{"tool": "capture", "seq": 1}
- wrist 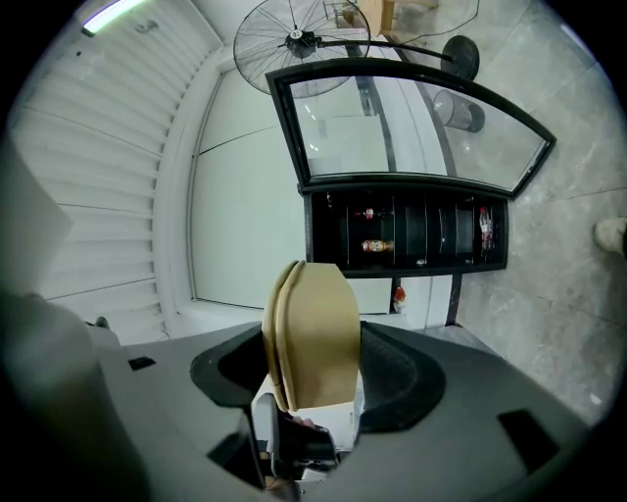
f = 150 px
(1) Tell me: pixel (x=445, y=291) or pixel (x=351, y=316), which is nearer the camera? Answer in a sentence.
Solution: In the depth comparison of pixel (x=445, y=291) and pixel (x=351, y=316), the closer one is pixel (x=351, y=316).
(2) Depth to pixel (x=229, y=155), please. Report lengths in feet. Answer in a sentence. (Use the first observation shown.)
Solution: Relative to the camera, pixel (x=229, y=155) sits at a depth of 4.7 feet.
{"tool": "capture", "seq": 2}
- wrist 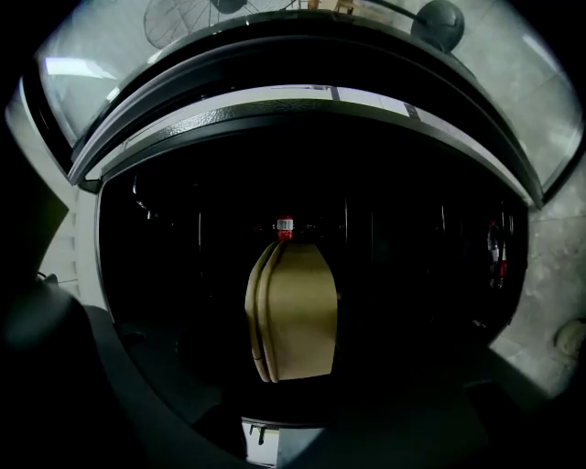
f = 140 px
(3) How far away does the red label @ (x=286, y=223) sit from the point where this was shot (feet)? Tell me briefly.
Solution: The camera depth at the red label @ (x=286, y=223) is 0.9 feet.
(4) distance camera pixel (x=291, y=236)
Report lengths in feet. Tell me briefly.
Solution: Pixel (x=291, y=236) is at a depth of 1.0 feet.
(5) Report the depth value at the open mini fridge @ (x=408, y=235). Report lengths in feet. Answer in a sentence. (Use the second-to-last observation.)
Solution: The distance between the lens and the open mini fridge @ (x=408, y=235) is 2.8 feet.
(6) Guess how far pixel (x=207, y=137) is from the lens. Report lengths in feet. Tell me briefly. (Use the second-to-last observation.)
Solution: In camera coordinates, pixel (x=207, y=137) has a depth of 4.9 feet.
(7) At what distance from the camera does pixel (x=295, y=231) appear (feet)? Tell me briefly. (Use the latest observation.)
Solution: Measured from the camera, pixel (x=295, y=231) is 1.0 feet away.
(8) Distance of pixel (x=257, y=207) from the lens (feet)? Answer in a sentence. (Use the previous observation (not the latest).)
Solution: The estimated depth of pixel (x=257, y=207) from the camera is 4.5 feet.
